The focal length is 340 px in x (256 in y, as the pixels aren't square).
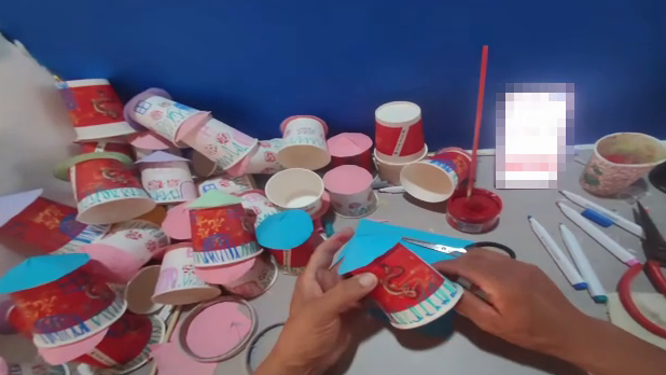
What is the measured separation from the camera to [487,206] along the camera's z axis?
401 millimetres

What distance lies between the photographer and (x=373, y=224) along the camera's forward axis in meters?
0.44

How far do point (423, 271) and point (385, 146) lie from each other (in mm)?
223

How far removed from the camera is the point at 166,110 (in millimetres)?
419

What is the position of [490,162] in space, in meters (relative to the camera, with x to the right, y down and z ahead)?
(0.227, -0.047, 0.482)

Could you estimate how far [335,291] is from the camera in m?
0.27

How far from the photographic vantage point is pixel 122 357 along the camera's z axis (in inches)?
13.80

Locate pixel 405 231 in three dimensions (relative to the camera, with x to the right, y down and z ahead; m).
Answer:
(0.090, 0.073, 0.416)

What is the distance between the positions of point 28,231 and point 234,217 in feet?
0.67

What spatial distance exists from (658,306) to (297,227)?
1.194 feet

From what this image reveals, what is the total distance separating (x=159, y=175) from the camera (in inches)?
16.97

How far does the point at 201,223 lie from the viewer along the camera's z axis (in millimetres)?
359

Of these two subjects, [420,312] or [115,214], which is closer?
[420,312]

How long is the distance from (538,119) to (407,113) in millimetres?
473

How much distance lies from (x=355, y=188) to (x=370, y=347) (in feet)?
0.74

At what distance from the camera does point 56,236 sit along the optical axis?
0.38 metres

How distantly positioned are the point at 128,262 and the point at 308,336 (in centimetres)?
22.2

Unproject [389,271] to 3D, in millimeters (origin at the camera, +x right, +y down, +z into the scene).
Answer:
(46, 90, 273)

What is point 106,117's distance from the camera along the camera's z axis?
433 mm

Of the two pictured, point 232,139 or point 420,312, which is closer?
point 420,312
